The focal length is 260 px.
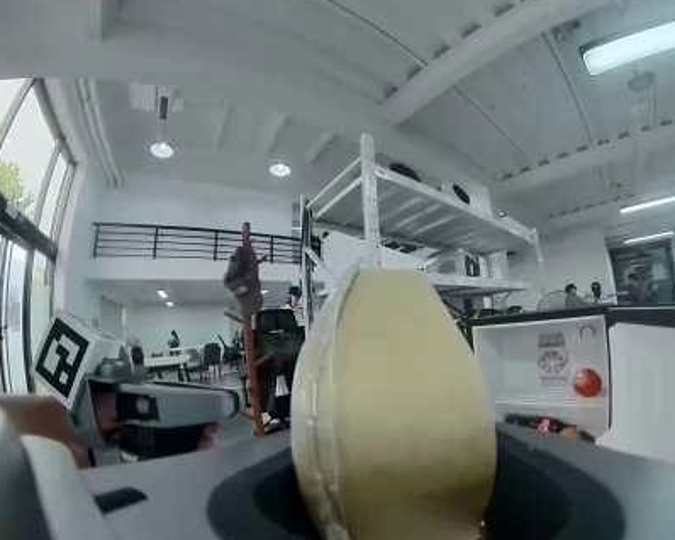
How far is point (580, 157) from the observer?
1867 millimetres

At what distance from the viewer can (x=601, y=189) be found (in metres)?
2.371

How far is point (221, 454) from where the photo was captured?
72 millimetres

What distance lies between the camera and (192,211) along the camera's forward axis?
5.685 metres

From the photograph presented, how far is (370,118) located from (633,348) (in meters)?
2.009

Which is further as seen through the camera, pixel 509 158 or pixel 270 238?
pixel 270 238

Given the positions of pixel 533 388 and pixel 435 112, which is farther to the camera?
pixel 435 112

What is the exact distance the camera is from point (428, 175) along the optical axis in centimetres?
231.8

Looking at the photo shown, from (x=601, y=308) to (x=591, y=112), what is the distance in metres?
2.369

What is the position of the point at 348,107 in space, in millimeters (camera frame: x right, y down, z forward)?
(26, -1134, 1692)

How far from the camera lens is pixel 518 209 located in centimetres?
316.1

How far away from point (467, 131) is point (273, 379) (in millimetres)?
2678

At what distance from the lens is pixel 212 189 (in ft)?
19.244

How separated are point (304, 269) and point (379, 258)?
582mm

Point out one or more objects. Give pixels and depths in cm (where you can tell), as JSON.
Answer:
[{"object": "container", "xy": [389, 420]}, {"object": "fridge", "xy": [584, 379], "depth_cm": 42.7}]

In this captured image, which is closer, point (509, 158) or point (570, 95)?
point (570, 95)

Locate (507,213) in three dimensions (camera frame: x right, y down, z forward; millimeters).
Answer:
(2369, -885, 3090)

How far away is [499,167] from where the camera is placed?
2.481 m
